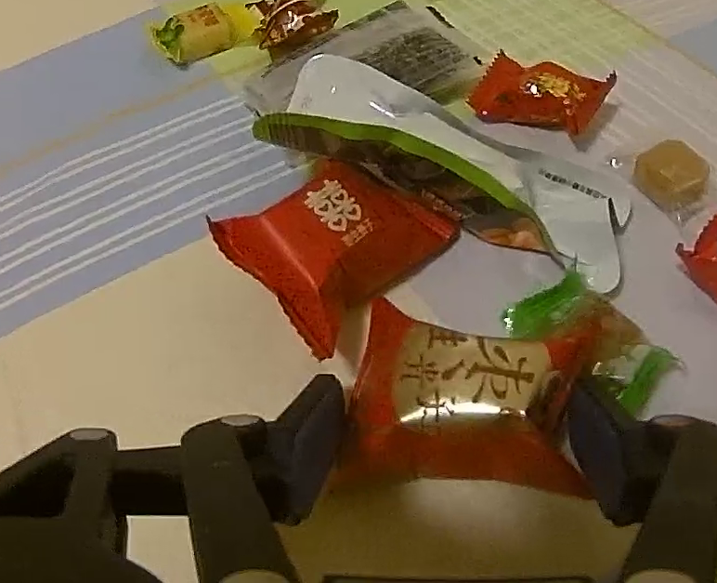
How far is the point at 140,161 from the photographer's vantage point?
237 mm

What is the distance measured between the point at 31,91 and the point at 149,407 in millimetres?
165

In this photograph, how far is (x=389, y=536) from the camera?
15.7 cm

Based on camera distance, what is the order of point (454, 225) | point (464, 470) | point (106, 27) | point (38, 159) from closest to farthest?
point (464, 470), point (454, 225), point (38, 159), point (106, 27)

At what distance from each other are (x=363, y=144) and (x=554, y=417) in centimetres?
9.2

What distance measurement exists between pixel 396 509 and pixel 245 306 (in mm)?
73

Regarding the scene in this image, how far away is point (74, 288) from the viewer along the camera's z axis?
204mm

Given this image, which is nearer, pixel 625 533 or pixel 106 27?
pixel 625 533

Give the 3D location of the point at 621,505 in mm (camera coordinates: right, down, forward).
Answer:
(39, 34, 98)

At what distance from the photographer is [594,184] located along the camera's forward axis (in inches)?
8.39

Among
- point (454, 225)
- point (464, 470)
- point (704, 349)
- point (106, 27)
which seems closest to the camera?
point (464, 470)

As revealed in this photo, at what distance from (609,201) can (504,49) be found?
0.317 ft

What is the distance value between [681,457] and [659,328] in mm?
110

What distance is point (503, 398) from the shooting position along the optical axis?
140mm

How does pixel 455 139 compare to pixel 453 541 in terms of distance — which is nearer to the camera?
pixel 453 541

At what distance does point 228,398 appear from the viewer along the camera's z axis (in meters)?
0.181

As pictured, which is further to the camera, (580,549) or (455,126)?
(455,126)

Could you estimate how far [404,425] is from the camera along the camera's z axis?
14.3 cm

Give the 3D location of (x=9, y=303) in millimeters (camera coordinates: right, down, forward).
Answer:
(-111, 6, 201)

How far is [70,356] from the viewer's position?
0.189m

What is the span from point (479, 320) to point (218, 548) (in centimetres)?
13.1

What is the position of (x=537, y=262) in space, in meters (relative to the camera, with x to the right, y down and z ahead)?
(0.054, -0.008, 0.204)

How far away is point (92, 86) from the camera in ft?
0.868
